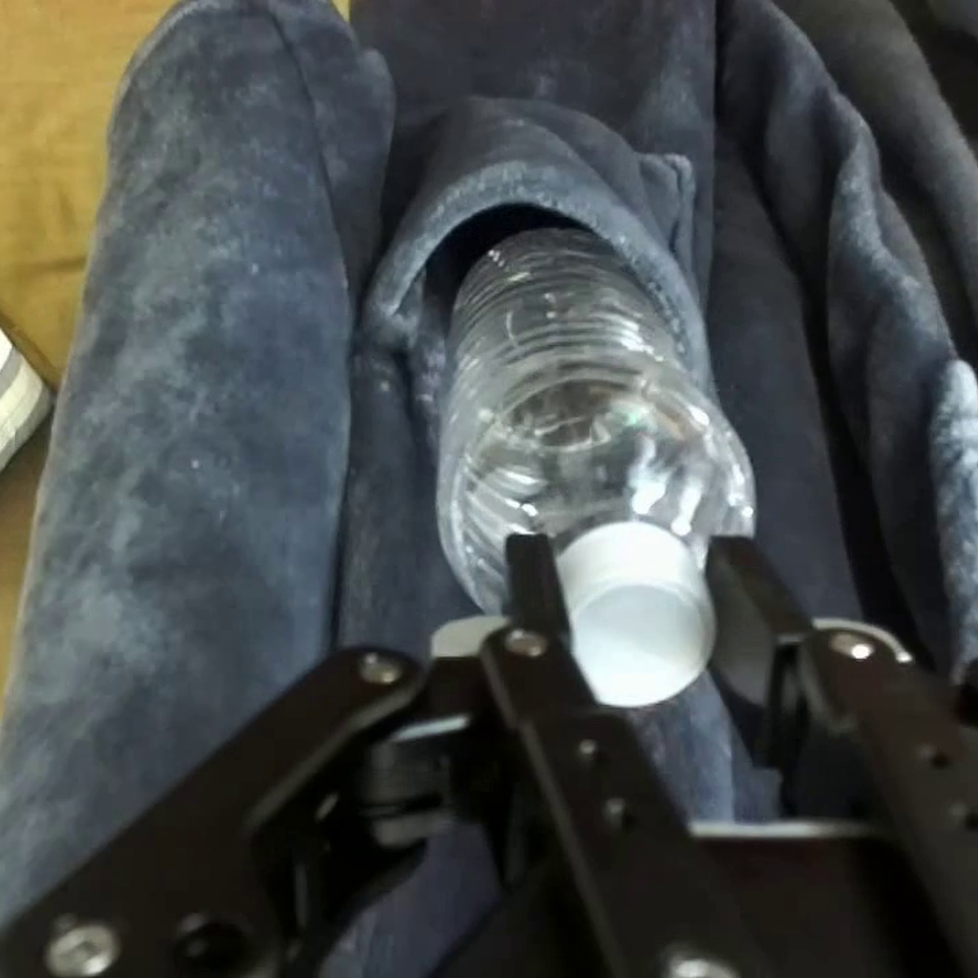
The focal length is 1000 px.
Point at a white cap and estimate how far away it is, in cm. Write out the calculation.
Location: (639, 606)
Opposite edges: (623, 521), (655, 702)
Apparent span = sqrt((655 - 623)^2 + (702 - 521)^2) = 184 px
Actual span ≈ 3.0 cm
Depth = focal length * actual span / apparent span = 1000 * 3.0 / 184 = 16.3 cm
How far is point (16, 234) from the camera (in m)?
0.981
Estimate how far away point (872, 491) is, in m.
0.325
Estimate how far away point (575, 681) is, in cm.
11.9
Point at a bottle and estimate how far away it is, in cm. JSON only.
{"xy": [591, 453], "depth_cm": 19.0}
